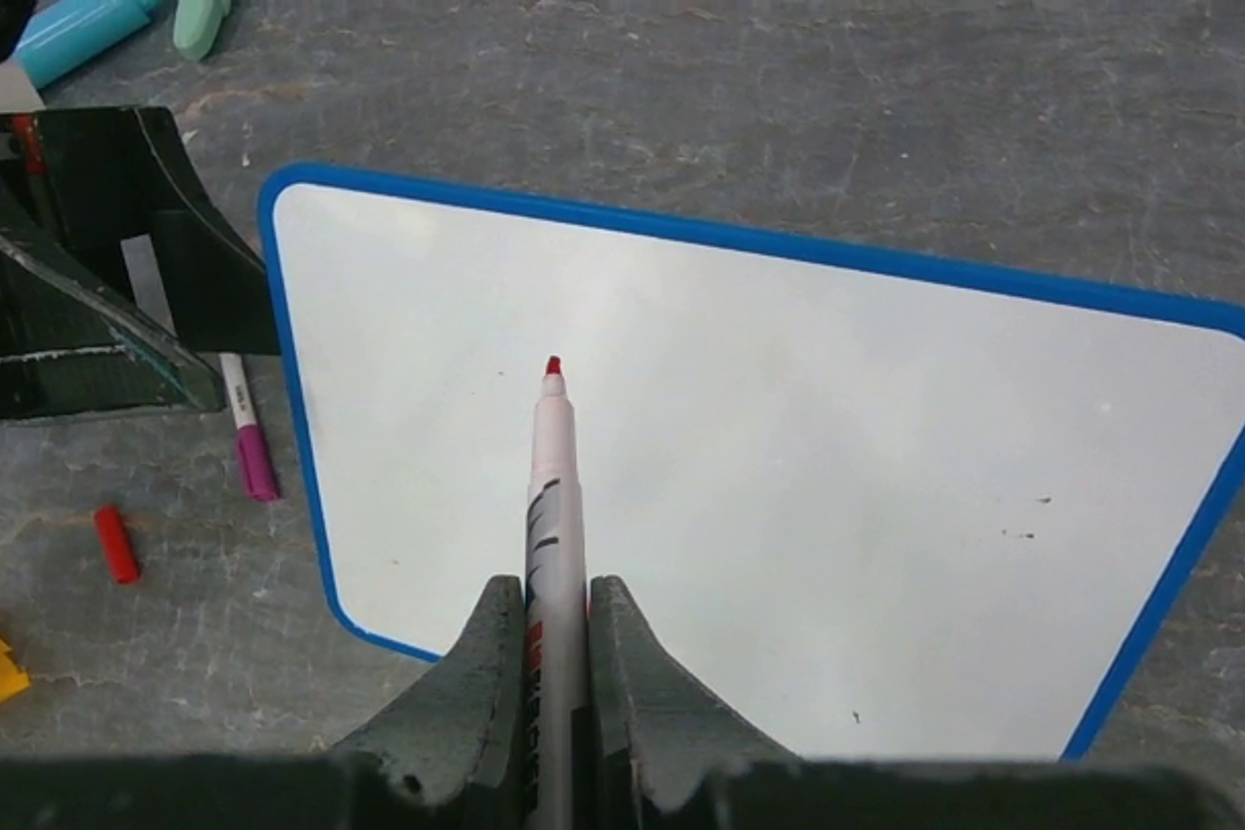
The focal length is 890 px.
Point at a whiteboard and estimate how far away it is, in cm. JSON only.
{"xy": [916, 450], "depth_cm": 26.3}
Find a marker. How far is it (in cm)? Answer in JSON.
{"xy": [555, 659], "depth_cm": 11.6}
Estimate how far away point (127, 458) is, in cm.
47.8
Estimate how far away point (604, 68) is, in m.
0.474
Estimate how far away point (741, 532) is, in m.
0.303
